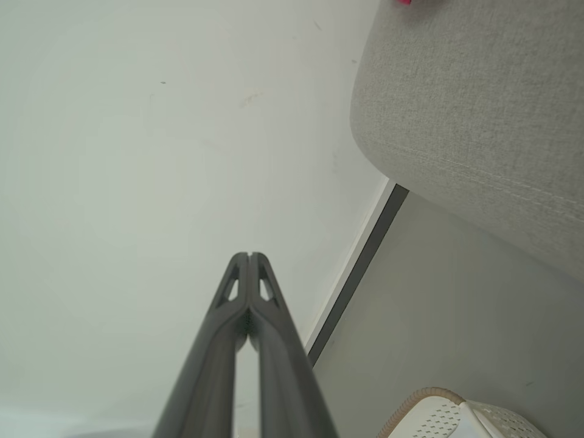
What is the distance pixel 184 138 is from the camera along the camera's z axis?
59.5cm

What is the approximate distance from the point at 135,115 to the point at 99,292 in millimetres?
433

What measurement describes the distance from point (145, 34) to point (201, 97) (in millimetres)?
140

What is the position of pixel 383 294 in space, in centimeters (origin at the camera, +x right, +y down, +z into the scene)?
(22.8, 19.2, 76.8)

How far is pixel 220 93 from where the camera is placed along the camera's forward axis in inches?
22.98

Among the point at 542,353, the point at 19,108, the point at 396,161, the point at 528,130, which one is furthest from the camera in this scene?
the point at 19,108

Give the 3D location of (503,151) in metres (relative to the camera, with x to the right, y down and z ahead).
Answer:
(0.130, -0.042, 0.201)

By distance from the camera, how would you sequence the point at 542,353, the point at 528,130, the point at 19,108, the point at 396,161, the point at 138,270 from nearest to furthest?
1. the point at 528,130
2. the point at 396,161
3. the point at 542,353
4. the point at 19,108
5. the point at 138,270

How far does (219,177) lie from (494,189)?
51.8 cm

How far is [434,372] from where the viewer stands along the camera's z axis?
22.75 inches

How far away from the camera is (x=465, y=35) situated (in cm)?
22.6

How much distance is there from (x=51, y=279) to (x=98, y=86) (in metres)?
0.460

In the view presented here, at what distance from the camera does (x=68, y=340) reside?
0.691 meters

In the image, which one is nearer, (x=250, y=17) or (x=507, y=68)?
(x=507, y=68)

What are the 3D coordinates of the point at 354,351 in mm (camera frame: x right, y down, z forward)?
(168, 360, 806)

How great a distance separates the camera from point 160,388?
809 mm

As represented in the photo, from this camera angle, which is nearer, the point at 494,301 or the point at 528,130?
the point at 528,130

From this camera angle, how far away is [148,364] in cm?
77.1

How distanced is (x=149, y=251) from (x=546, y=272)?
2.399 feet

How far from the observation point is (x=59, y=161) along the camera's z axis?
0.552m

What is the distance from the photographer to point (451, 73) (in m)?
0.239

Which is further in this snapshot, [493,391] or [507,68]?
[493,391]

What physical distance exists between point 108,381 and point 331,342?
0.677m
